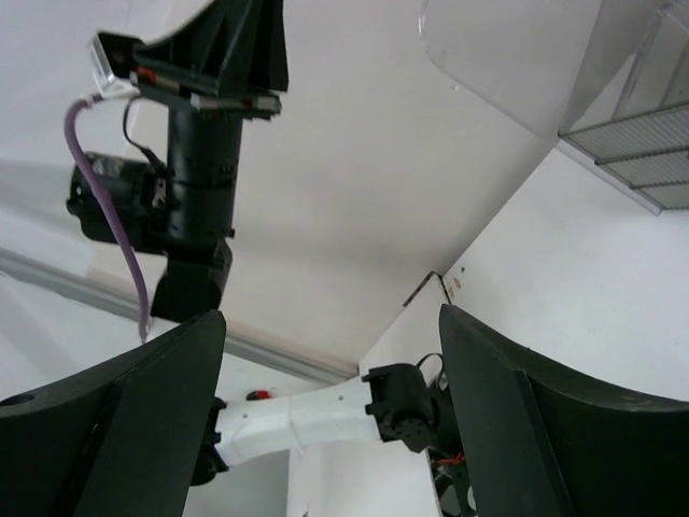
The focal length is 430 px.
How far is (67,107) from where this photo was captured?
64.1 centimetres

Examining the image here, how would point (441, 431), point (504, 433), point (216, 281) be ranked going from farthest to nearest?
1. point (441, 431)
2. point (216, 281)
3. point (504, 433)

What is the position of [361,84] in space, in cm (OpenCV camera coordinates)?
(2.0, -24.8, 59.4)

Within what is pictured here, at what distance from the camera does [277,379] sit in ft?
2.96

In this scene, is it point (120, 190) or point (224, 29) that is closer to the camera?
point (224, 29)

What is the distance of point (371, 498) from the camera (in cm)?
67.5

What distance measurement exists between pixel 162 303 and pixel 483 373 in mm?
336

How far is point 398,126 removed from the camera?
630 mm

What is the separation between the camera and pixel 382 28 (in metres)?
0.56

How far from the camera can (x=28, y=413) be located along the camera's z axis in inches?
2.41

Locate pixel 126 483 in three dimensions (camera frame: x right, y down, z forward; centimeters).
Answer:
(-4.3, 4.4, 8.3)

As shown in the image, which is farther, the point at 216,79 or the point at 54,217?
the point at 54,217

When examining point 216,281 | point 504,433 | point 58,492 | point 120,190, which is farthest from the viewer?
point 216,281

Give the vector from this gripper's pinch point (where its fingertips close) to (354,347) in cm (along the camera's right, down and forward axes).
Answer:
(2.2, 15.6, 72.1)

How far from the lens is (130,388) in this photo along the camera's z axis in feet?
0.28

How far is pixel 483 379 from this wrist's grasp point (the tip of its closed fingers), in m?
0.06

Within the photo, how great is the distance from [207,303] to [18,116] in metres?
0.53

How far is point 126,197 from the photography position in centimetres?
32.8

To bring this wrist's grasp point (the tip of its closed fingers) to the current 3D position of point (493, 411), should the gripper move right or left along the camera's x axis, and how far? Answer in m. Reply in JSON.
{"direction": "right", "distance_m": 0.038}

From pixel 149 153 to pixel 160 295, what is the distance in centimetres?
12.2

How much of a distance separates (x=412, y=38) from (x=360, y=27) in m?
0.07

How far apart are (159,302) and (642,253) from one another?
0.48 metres

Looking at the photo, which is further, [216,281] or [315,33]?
[315,33]

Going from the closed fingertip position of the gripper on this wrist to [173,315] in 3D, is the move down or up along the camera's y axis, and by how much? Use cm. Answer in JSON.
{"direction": "down", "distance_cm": 2.8}

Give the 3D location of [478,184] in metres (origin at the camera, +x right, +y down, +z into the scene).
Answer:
(0.215, -0.125, 0.691)

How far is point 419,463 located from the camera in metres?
0.61

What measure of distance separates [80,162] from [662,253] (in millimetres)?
528
